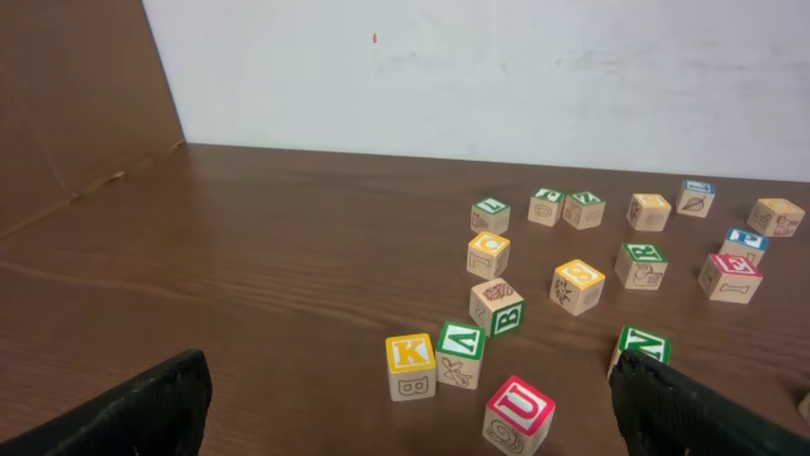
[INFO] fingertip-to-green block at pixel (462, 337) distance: 19.5 centimeters
